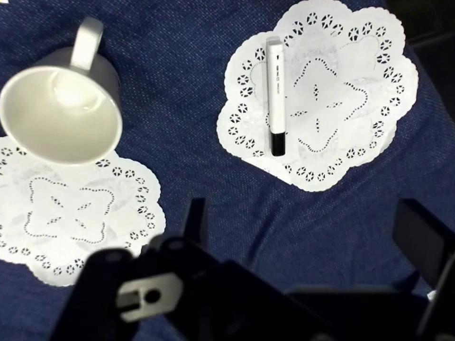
Estimate how far from the lens the marker is. I need it in centimeters. Tell me briefly.
From the lens, the marker is about 38.9 centimeters away.
From this photo, how wide is the white mug in centimeters? Use a full sentence.
To fit around the white mug, the fingers should spread 11.0 centimeters.
At what distance from the camera does the white mug appear in centimeters? Tell me briefly.
The camera depth at the white mug is 35.5 centimeters.
